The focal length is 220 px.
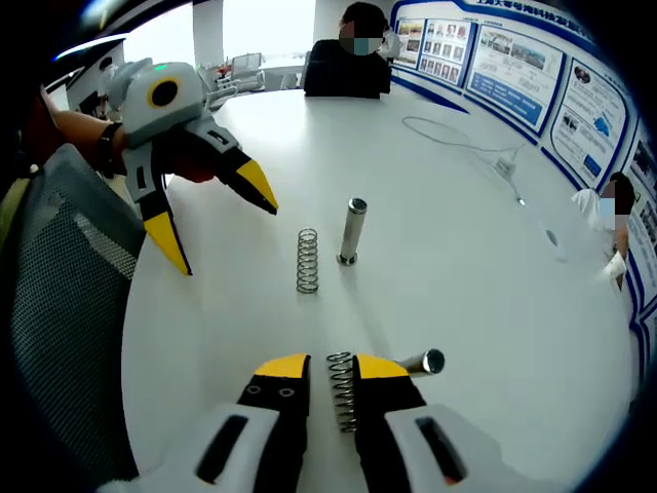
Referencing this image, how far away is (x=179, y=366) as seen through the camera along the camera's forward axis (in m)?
0.108

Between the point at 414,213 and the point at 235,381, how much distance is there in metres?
0.220

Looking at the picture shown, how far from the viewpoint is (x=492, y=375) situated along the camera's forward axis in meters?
0.116

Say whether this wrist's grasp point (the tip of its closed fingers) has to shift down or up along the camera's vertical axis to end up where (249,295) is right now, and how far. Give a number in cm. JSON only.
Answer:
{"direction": "up", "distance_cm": 3.1}

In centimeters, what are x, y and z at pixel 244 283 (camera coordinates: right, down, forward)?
(-6.6, 2.3, 15.3)

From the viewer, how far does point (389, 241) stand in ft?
0.616

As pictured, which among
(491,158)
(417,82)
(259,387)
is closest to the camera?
(259,387)

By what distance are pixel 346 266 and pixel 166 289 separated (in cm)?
15.5

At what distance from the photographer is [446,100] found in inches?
81.11

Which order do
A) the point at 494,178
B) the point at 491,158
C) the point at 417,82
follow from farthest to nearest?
the point at 417,82, the point at 491,158, the point at 494,178

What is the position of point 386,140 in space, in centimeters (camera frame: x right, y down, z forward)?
(9.2, -19.1, 32.3)

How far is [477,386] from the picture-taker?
0.112m

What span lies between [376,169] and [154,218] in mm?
245

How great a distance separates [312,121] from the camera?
35.2cm

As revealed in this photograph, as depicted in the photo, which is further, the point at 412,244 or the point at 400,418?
the point at 412,244

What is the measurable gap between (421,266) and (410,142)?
269mm

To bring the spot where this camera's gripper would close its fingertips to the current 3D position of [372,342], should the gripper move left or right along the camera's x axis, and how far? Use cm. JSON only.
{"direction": "right", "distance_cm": 2.3}

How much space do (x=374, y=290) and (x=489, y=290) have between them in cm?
11.8

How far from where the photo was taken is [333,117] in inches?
14.70

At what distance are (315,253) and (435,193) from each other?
17.5cm

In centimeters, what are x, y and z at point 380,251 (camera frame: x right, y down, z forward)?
(4.1, -0.2, 18.1)

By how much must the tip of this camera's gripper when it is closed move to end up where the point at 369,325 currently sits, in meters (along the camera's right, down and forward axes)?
(0.021, -0.012, 0.017)

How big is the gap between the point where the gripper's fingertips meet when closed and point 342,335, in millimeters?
13

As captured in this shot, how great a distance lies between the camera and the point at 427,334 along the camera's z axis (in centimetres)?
13.9

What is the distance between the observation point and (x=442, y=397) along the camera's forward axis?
11.0 cm

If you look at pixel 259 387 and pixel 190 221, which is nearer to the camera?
pixel 259 387

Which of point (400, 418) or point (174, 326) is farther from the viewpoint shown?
point (174, 326)
